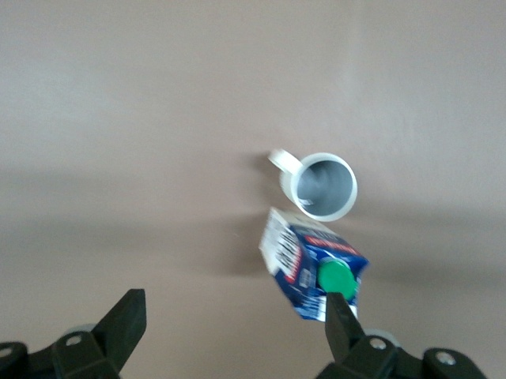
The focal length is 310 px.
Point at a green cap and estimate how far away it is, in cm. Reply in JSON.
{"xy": [336, 278], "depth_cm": 25.8}
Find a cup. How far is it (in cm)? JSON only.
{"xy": [319, 181], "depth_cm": 47.4}
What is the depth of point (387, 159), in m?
0.484
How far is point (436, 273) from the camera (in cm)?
52.2
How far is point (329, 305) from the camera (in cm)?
14.2
